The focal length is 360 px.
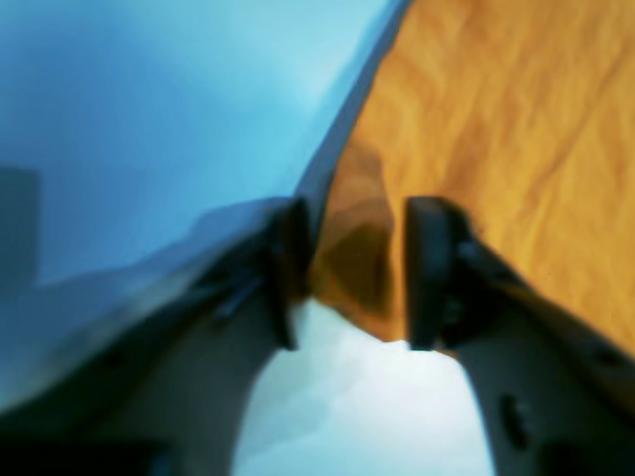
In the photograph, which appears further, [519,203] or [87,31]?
[519,203]

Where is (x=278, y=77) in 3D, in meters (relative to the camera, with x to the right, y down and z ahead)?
(-0.011, -0.050, 0.114)

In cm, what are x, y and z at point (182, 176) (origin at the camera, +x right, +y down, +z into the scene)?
(-3.9, -1.8, 11.3)

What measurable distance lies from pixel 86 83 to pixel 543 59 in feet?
0.53

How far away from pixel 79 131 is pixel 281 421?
111 mm

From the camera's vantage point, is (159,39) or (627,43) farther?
(627,43)

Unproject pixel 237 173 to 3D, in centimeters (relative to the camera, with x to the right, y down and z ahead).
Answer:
(-2.4, -2.0, 11.6)

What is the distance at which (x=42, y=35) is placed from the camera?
101 mm

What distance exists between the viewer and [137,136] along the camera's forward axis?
109mm

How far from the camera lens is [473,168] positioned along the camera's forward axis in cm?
13.7

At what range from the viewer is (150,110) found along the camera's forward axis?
0.355 ft

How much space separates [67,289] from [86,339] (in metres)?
0.01

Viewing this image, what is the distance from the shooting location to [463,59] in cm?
12.9

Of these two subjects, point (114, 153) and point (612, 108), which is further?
point (612, 108)

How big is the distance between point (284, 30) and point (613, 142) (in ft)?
0.51

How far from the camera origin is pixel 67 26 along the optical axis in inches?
4.00

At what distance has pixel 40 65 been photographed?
0.333 feet

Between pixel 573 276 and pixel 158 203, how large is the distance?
0.18 m

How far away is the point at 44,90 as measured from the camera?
0.10 m

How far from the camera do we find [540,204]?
14.6 centimetres

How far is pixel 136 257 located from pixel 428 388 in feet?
0.39
